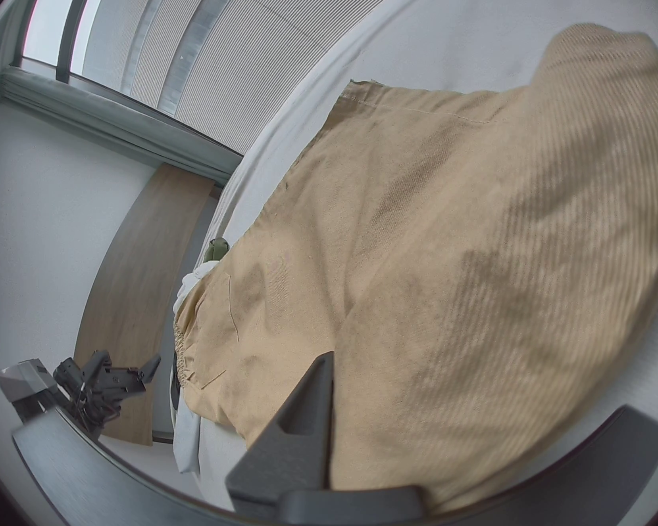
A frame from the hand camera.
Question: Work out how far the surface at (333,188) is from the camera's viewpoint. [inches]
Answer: 6.8 inches

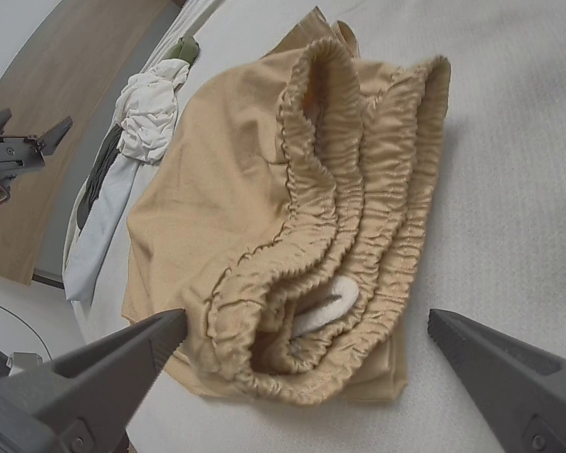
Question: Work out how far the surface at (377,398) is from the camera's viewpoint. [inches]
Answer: 3.6 inches

